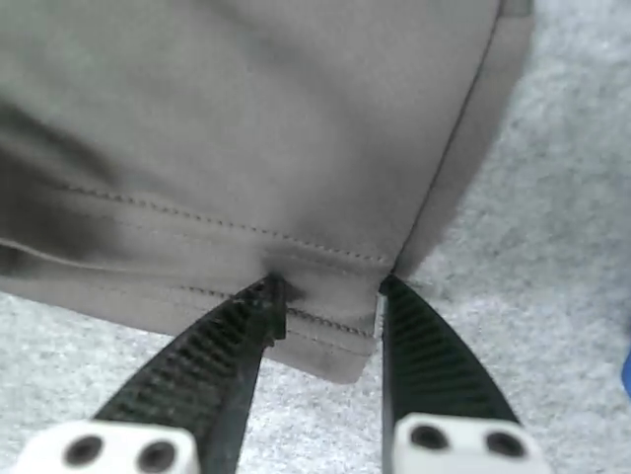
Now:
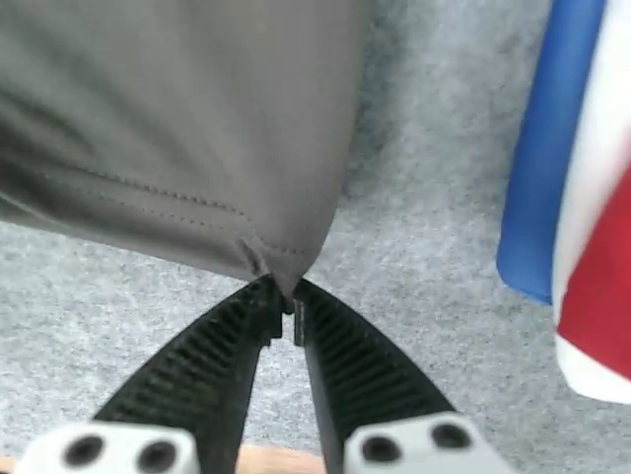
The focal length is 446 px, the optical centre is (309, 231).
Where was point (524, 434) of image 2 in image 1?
out of view
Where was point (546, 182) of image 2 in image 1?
out of view
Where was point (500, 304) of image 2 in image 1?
[604, 404]
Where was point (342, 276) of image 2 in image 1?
hidden
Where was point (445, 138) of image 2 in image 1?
[575, 244]
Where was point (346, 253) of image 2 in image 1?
hidden
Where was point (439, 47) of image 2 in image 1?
[585, 149]
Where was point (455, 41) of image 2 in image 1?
[607, 143]
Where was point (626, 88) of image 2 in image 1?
out of view
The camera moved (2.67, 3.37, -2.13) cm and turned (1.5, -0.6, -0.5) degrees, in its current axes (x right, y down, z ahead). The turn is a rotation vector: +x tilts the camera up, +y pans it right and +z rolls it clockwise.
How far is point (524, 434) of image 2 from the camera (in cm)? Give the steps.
Same point in image 1: out of view, so can't triangulate
Estimated depth ≈ 19.9 cm
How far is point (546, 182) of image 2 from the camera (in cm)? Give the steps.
Same point in image 1: out of view, so can't triangulate
Estimated depth ≈ 11.3 cm
